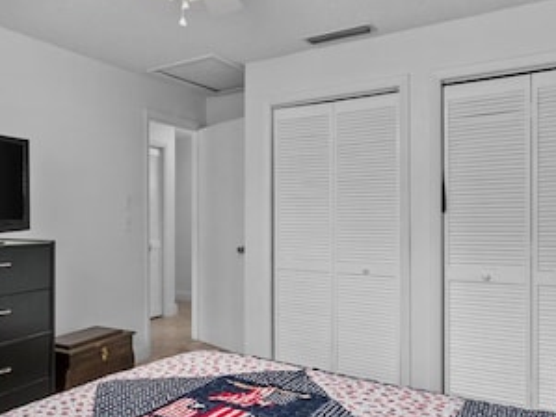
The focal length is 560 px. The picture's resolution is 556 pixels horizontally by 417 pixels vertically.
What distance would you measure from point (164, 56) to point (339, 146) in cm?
144

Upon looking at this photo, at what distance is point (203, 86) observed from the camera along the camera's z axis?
515cm

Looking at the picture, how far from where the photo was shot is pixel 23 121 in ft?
11.4

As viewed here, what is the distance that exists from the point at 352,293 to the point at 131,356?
160 centimetres

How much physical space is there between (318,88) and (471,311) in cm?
179

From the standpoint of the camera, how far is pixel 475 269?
3.63 m

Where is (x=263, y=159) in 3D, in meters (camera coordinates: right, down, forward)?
(-0.14, -0.37, 4.33)

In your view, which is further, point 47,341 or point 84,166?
point 84,166

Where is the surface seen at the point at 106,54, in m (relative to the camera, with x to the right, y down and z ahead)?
(-1.25, -1.11, 3.99)

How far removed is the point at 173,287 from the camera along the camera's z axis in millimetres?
7142

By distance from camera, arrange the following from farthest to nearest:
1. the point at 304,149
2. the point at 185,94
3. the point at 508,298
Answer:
1. the point at 185,94
2. the point at 304,149
3. the point at 508,298

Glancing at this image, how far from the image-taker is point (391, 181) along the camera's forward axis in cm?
387

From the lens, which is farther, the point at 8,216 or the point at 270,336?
the point at 270,336

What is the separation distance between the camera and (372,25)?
12.0 ft

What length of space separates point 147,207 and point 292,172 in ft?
4.21

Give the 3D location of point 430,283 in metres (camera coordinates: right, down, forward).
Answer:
(0.93, 0.48, 3.72)

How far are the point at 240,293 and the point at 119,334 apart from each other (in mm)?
1478

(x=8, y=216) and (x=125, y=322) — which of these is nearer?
(x=8, y=216)

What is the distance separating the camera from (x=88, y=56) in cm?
400

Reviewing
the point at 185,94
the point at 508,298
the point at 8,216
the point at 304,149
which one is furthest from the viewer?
the point at 185,94

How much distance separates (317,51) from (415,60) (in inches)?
27.4

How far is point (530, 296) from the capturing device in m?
3.49

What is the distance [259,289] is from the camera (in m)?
4.33
